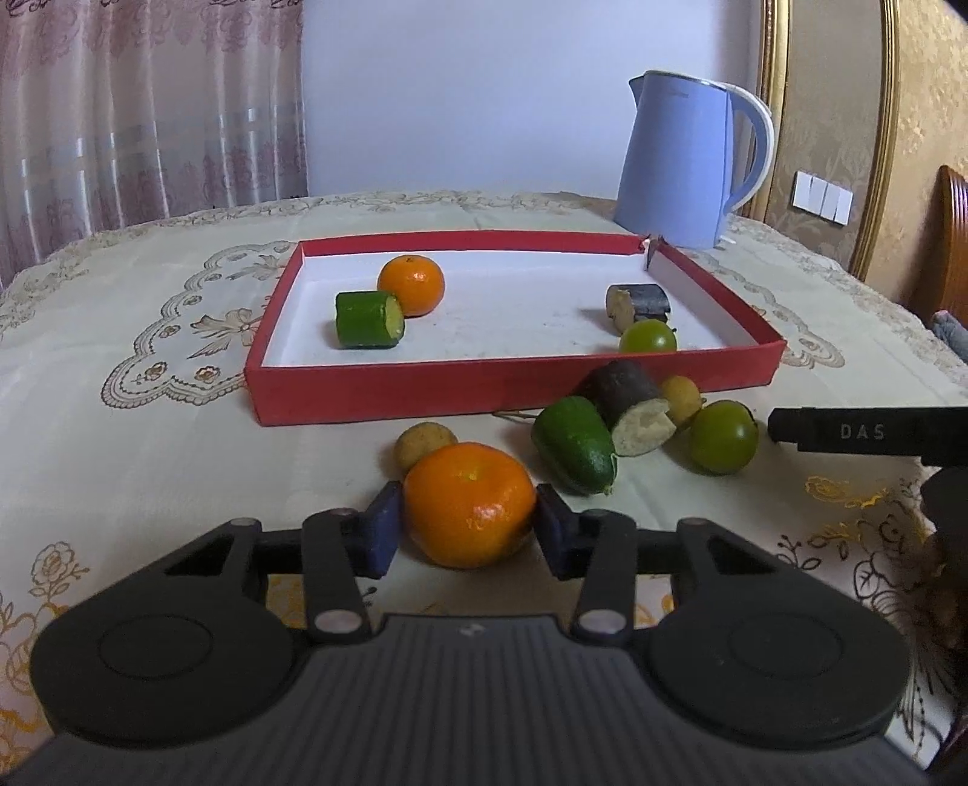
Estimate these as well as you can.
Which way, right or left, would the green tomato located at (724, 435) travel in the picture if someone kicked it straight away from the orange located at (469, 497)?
Right
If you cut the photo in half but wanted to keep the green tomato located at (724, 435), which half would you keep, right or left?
Right
